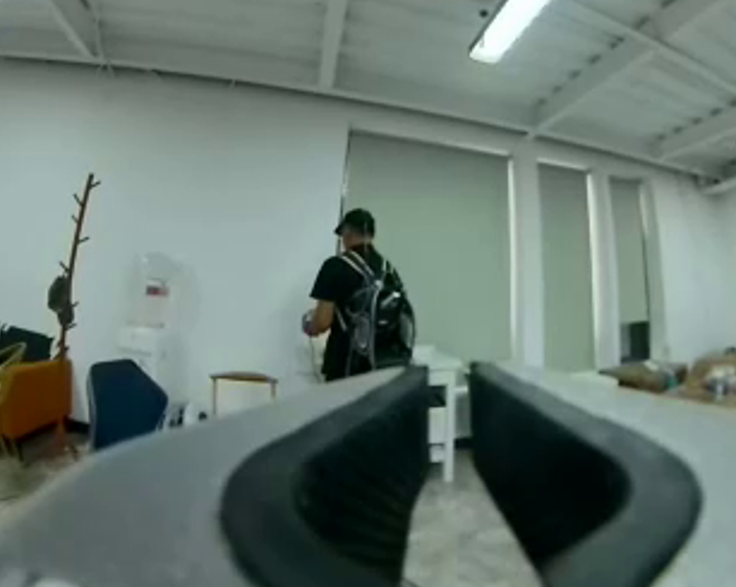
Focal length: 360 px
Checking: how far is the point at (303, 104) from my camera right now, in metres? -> It's 2.63 meters away.
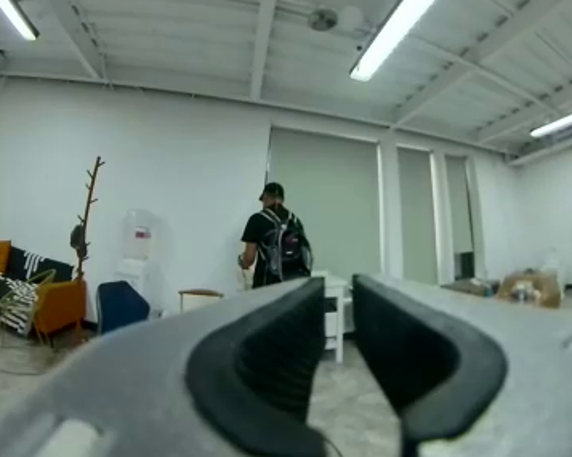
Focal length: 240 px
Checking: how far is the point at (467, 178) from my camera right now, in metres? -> It's 3.52 meters away.
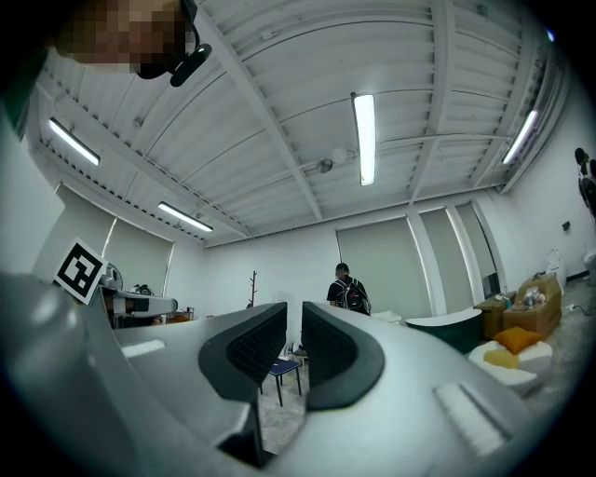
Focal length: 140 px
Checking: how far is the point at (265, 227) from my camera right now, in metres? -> It's 3.33 meters away.
